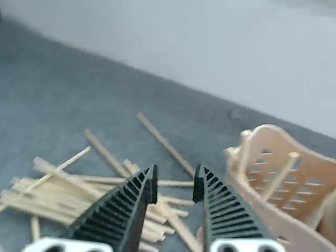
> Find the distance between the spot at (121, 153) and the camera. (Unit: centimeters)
~37.3 cm
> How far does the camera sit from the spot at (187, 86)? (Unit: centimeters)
~52.6 cm
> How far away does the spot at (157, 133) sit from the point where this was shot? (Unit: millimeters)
~410 mm
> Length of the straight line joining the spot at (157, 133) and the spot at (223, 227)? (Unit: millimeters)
~328 mm
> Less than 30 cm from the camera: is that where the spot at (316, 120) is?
no
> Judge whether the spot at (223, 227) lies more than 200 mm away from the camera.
no
